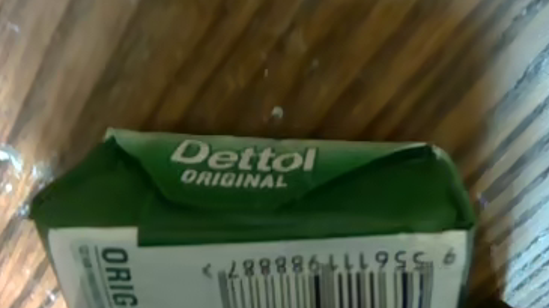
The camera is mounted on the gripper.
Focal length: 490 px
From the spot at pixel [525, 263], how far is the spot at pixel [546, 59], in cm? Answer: about 4 cm
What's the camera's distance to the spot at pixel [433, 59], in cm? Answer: about 7 cm
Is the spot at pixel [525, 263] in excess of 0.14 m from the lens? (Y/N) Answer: N
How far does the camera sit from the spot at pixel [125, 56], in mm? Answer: about 75 mm
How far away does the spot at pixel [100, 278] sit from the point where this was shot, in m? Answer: about 0.06 m
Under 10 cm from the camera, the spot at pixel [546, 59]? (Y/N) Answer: Y
